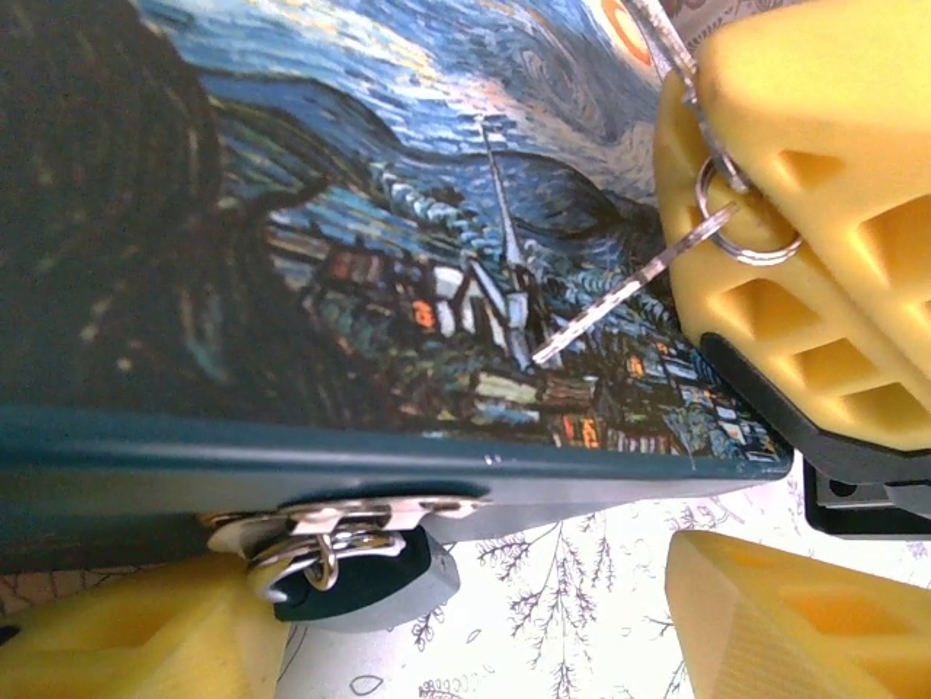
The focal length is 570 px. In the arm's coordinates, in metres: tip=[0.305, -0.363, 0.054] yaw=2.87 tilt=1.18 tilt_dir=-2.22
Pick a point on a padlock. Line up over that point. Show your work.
Padlock: pixel (364, 583)
Spot straight below the gripper: (481, 557)
Offset right in the image: about -0.024 m
Offset up in the image: about -0.008 m
Image right, in the arm's axes = (cos(yaw), sin(yaw)) = (cos(2.87), sin(2.87)) = (-0.963, 0.268)
Image up, in the arm's axes = (-sin(yaw), cos(yaw)) = (-0.268, -0.963)
Move = offset right * image right + offset up * image up = -0.024 * (-0.963, 0.268) + (-0.008) * (-0.268, -0.963) = (0.025, 0.001) m
Goal = tip + move = (0.305, -0.363) + (0.025, 0.001) = (0.330, -0.362) m
Length of the move = sqrt(0.025^2 + 0.001^2) = 0.025 m
Lined up already (within 0.02 m)? 0.025 >= 0.02, so no
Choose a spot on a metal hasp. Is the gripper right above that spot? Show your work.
Metal hasp: pixel (349, 513)
Spot straight below the gripper: (481, 557)
Offset right in the image: about -0.037 m
Offset up in the image: about -0.005 m (measured parallel to the ground, though from here the point appears above the landing spot)
Image right, in the arm's axes = (cos(yaw), sin(yaw)) = (cos(2.87), sin(2.87)) = (-0.963, 0.268)
Image up, in the arm's axes = (-sin(yaw), cos(yaw)) = (-0.268, -0.963)
Move = offset right * image right + offset up * image up = -0.037 * (-0.963, 0.268) + (-0.005) * (-0.268, -0.963) = (0.037, -0.005) m
Goal = tip + move = (0.305, -0.363) + (0.037, -0.005) = (0.342, -0.368) m
Length of the move = sqrt(0.037^2 + (-0.005)^2) = 0.037 m
Lined up (within 0.02 m)? 0.037 >= 0.02, so no
